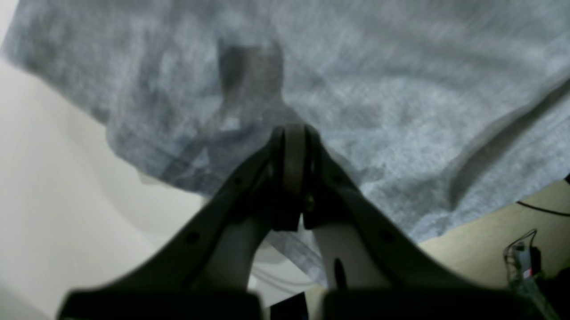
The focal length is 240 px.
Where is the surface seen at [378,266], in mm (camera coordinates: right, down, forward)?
(21, 25, 57)

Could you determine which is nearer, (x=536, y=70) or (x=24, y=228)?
(x=536, y=70)

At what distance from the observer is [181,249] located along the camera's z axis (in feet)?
0.202

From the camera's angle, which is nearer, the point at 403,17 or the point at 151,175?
the point at 403,17

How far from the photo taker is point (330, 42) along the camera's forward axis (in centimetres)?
14.8

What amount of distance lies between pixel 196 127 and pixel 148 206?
0.305 feet

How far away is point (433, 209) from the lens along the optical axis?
205 millimetres

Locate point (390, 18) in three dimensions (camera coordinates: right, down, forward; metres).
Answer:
(0.059, -0.085, 0.140)

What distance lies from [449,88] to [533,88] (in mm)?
54

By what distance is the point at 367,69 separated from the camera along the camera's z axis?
0.155m

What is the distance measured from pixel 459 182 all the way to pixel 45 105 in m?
0.312

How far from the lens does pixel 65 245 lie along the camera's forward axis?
0.222m

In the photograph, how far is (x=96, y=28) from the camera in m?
0.144

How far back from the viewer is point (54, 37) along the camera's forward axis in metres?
0.147

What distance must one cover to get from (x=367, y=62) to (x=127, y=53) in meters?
0.151

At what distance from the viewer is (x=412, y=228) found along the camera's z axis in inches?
8.50

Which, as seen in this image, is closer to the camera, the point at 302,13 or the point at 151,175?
the point at 302,13

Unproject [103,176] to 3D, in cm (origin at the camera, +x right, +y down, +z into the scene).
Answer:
(-15.2, 1.1, 19.5)

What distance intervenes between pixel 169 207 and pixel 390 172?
0.190m

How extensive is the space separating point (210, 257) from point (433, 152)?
177 millimetres

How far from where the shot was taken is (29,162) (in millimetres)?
181
